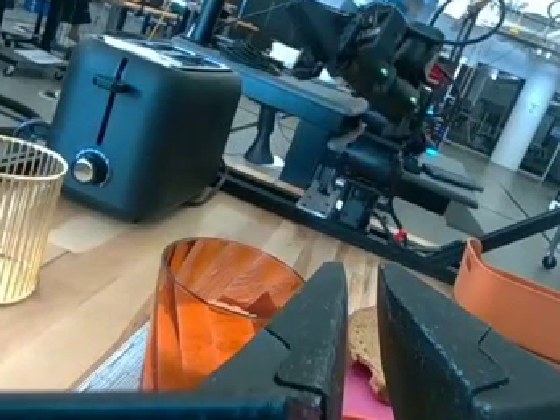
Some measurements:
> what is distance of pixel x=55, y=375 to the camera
Depth: 13.5 inches.
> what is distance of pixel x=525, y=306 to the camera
Depth: 23.7 inches.
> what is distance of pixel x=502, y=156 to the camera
Depth: 179.0 inches.
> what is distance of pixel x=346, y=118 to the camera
Depth: 44.3 inches.
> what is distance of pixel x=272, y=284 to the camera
Depth: 13.2 inches.
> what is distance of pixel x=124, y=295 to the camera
Depth: 17.7 inches.
